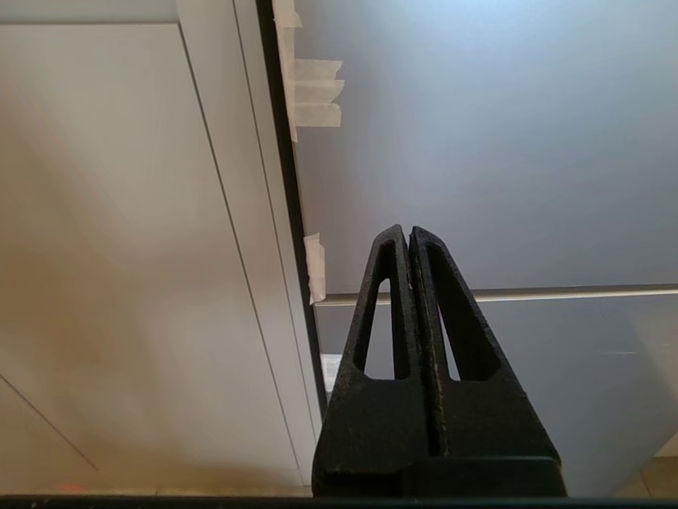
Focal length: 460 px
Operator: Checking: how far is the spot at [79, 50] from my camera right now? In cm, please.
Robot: approximately 42.7cm
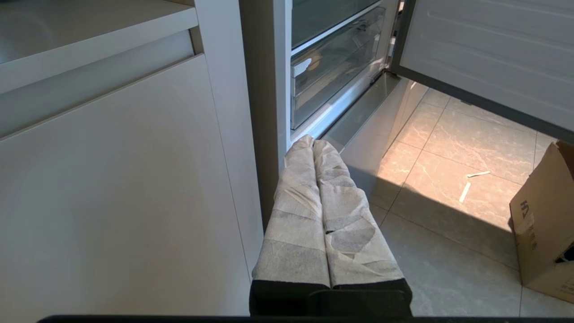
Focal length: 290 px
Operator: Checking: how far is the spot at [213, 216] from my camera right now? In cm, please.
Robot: approximately 48.3cm
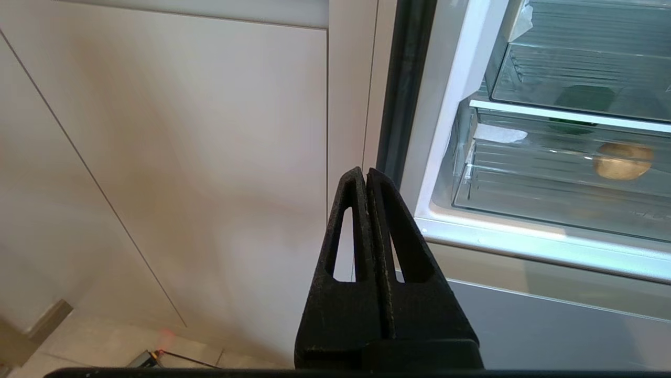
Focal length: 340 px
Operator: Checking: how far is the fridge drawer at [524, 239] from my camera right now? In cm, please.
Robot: approximately 48.4cm
